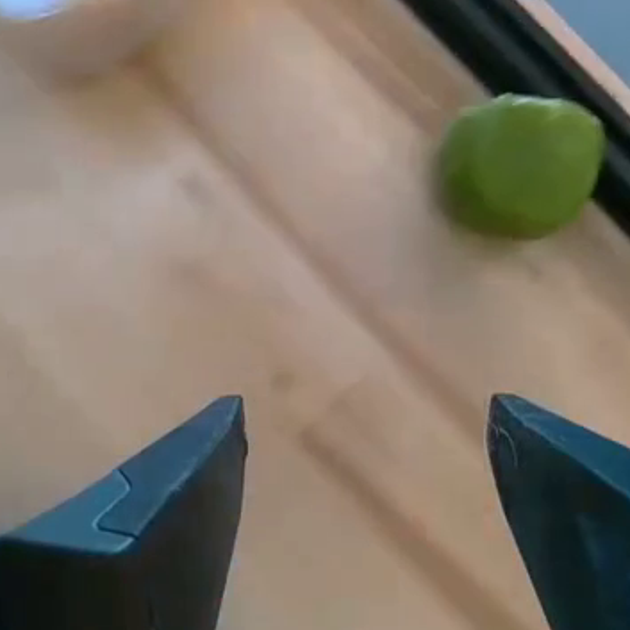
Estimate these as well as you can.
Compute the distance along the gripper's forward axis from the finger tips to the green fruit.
86 mm
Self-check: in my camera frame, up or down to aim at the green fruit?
Up
